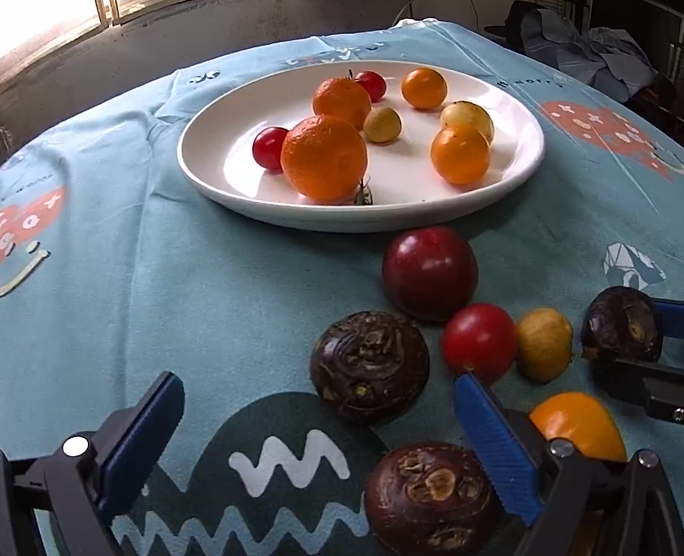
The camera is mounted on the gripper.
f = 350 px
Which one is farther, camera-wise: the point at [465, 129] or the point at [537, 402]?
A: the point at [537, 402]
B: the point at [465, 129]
B

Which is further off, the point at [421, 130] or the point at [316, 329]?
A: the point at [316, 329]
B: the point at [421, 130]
B

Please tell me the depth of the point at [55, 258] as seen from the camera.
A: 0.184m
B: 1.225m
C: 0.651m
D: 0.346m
A

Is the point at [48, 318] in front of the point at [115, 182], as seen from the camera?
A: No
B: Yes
B

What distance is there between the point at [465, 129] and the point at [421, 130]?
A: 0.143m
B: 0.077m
B

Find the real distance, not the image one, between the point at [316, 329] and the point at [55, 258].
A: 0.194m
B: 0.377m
A

